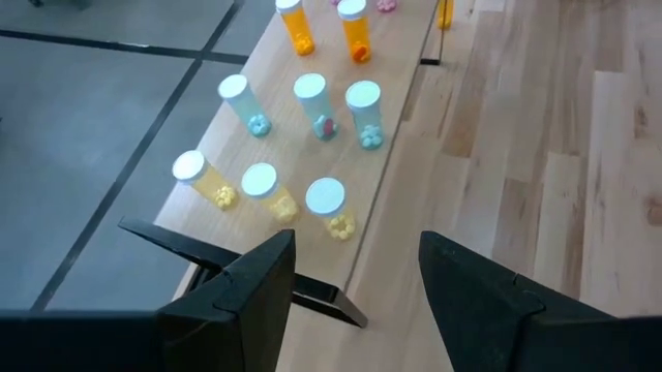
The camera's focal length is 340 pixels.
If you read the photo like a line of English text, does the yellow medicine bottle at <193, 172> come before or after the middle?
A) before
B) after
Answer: A) before
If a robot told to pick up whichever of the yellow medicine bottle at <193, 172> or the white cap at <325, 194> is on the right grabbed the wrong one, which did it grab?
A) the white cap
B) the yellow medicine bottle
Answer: B) the yellow medicine bottle
